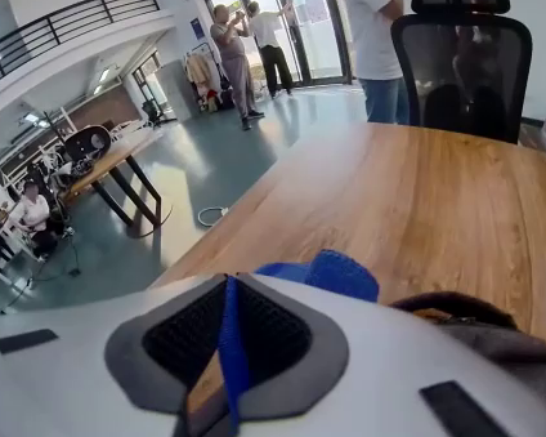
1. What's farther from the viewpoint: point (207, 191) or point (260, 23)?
I think point (260, 23).
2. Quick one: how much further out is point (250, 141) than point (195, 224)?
It's 2.9 ft deeper.
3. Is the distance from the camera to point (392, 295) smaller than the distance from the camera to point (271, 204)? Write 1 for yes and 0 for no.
1
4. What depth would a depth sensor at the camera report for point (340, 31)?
Approximately 7.4 ft.
